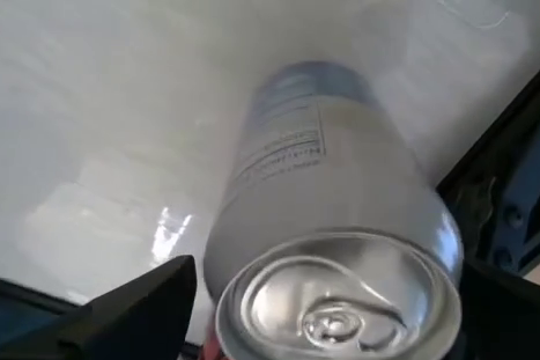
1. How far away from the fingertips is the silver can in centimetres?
2.6 centimetres
